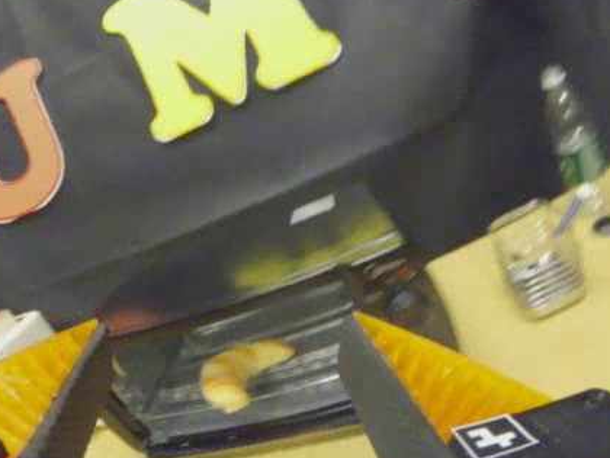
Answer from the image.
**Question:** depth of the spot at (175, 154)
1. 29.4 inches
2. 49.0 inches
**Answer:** 1.

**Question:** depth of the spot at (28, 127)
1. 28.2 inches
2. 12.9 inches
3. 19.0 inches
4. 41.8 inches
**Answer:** 1.

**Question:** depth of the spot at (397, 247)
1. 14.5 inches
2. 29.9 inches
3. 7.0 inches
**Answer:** 1.

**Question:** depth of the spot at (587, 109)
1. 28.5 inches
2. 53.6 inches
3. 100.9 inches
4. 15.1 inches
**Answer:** 1.

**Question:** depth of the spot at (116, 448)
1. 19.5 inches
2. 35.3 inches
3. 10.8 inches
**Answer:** 1.

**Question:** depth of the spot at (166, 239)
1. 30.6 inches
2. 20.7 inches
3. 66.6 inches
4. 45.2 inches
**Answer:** 1.

